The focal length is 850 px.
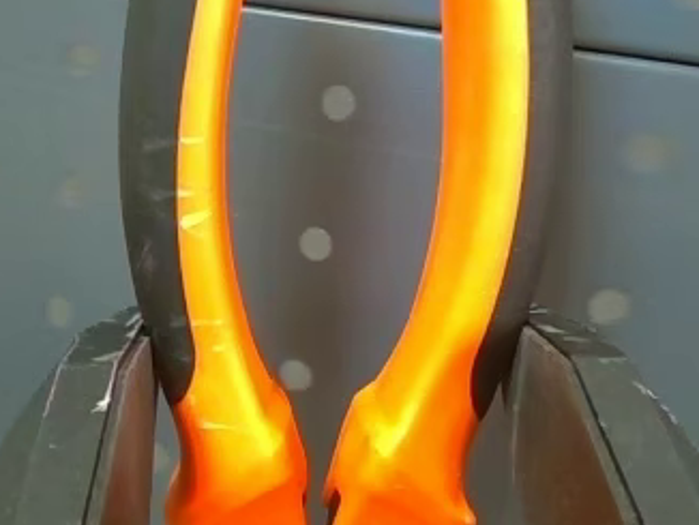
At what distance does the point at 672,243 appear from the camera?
0.453ft

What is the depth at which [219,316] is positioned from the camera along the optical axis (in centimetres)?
11.8

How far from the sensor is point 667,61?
13.5cm

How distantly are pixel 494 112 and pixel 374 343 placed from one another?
0.168ft

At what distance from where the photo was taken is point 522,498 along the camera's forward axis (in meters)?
0.125

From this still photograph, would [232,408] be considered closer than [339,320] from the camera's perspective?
Yes

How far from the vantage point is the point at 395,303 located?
0.151 m

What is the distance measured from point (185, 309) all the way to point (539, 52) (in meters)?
0.060

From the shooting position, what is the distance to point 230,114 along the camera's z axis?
0.153m

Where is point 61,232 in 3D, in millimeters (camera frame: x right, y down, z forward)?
(-58, -6, 165)

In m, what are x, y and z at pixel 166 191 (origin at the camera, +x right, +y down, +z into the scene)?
(-0.025, -0.010, 0.115)

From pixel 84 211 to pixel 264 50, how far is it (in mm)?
48

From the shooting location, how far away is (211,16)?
4.48 inches

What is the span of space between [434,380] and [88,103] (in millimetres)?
86

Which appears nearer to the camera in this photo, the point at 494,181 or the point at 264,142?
the point at 494,181

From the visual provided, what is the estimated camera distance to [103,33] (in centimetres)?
15.6
